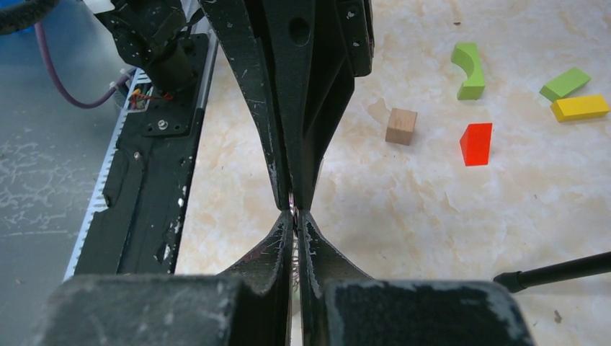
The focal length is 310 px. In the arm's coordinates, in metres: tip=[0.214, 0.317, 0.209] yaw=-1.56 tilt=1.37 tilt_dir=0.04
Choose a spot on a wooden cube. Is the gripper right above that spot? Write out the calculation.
Wooden cube: pixel (401, 126)
Going straight down, the gripper lands at: (320, 285)
Error right in the picture: about 0.099 m
Error up in the picture: about 0.169 m
Picture right, in the arm's axes = (cos(yaw), sin(yaw)) = (cos(-1.56), sin(-1.56)) = (0.011, -1.000)
Picture up, in the arm's axes = (-sin(yaw), cos(yaw)) = (1.000, 0.011)
Move = error right * picture right + error up * picture up = 0.099 * (0.011, -1.000) + 0.169 * (1.000, 0.011) = (0.170, -0.097) m
Goal = tip + move = (0.214, 0.317) + (0.170, -0.097) = (0.384, 0.220) m
Length of the move = sqrt(0.170^2 + (-0.097)^2) = 0.196 m
Lined up (within 0.02 m)? 0.196 >= 0.02, so no
